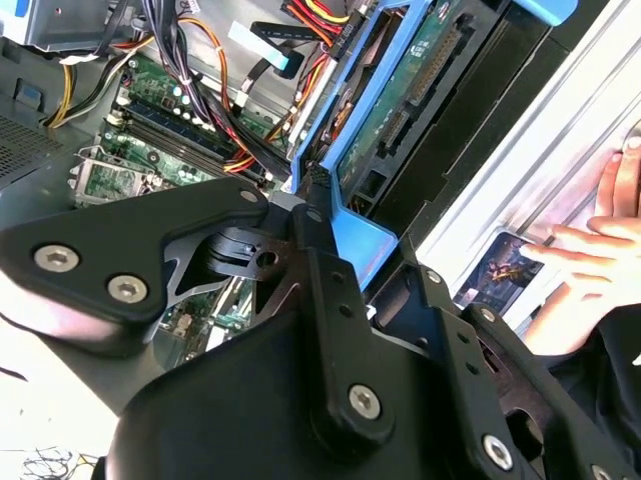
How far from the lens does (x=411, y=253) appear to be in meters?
0.135

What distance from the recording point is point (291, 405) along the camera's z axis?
64mm

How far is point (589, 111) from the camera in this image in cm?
39.1

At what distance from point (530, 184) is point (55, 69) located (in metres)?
0.480

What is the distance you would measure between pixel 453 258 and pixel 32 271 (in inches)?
17.87

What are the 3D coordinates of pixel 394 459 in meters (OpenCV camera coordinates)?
(0.012, 0.036, 0.064)

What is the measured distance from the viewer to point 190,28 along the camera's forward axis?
0.345 m

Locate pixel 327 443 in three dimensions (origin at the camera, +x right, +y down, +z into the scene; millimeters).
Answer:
(1, 31, 60)

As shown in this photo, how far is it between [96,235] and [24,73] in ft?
1.273

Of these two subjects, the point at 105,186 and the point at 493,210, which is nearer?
the point at 105,186

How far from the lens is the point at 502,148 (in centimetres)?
40.7

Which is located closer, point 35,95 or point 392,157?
point 392,157

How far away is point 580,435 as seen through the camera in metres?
0.082

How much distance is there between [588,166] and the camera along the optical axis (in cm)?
41.7

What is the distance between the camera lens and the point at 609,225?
1.250 ft

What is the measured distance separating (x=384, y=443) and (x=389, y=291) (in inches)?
2.79

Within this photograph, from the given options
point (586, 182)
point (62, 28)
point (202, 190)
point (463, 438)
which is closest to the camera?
point (463, 438)

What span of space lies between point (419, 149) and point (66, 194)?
1.217 feet

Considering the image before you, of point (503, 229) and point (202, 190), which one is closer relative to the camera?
point (202, 190)

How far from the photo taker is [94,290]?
6.3cm

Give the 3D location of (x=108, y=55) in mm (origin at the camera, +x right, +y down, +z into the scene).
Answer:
(-184, -160, 345)

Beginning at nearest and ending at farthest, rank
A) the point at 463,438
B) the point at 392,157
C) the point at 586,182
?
the point at 463,438 → the point at 392,157 → the point at 586,182

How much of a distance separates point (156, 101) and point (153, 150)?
0.153ft
